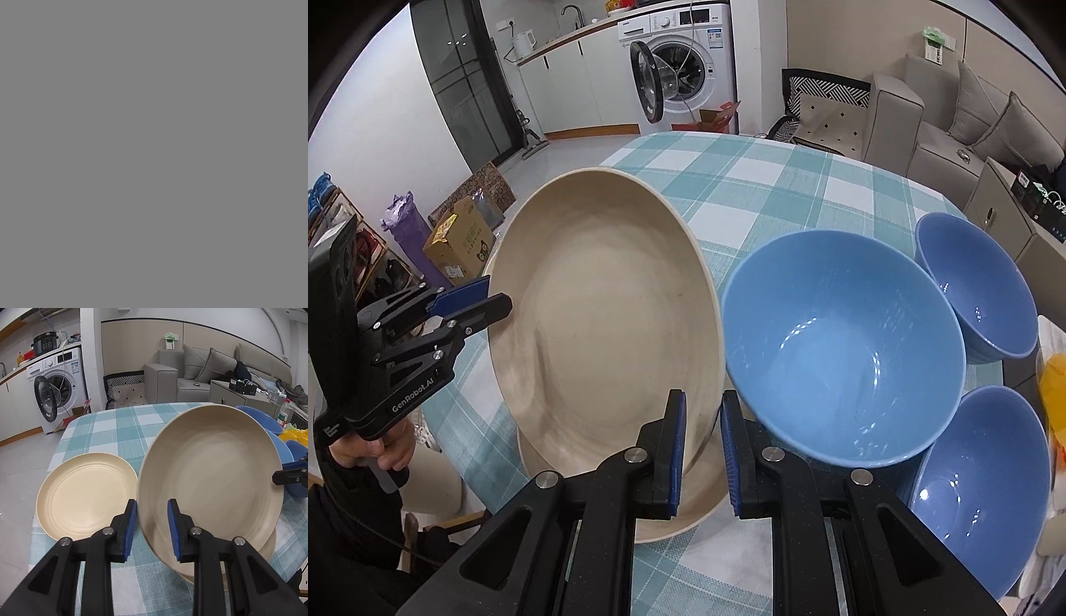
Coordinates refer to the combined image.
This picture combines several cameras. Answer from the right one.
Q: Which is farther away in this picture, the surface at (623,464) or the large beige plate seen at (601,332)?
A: large beige plate seen at (601,332)
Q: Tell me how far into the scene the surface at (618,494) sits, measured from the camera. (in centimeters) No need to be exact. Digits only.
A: 6
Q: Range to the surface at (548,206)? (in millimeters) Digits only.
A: 146
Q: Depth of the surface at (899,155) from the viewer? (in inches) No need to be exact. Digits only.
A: 30
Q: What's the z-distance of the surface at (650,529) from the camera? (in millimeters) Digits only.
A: 147
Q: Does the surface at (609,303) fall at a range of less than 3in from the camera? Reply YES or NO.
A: NO
